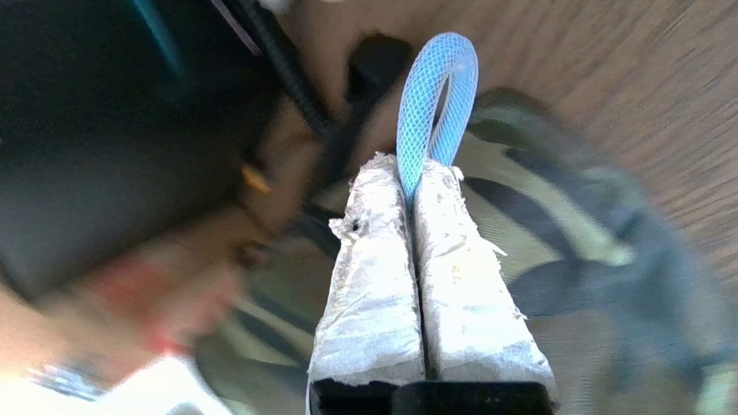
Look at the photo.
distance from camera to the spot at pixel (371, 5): 322 millimetres.
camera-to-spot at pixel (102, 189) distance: 322 millimetres.
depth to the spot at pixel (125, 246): 422 millimetres.
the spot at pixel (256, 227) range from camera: 586 millimetres.
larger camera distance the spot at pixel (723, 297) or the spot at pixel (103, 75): The spot at pixel (103, 75).
